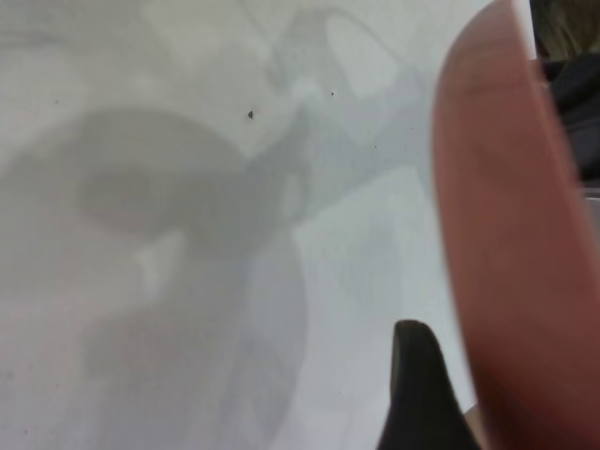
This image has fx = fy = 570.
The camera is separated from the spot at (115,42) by 28.1 cm.
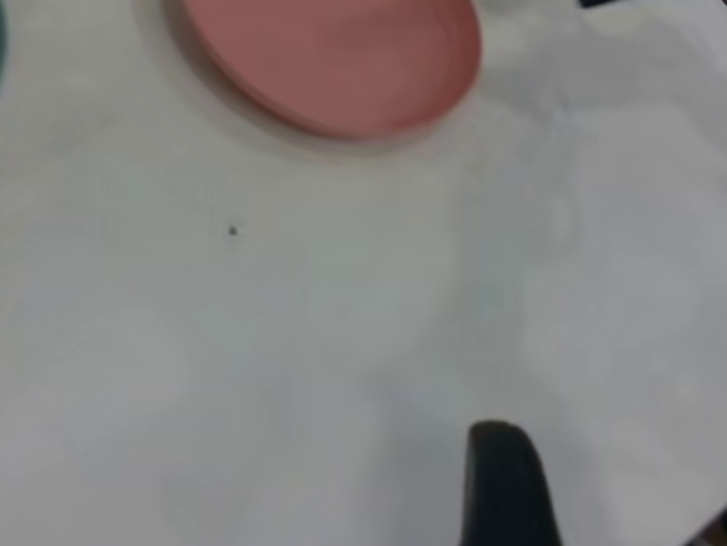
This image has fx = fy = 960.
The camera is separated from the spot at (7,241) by 44.6 cm.
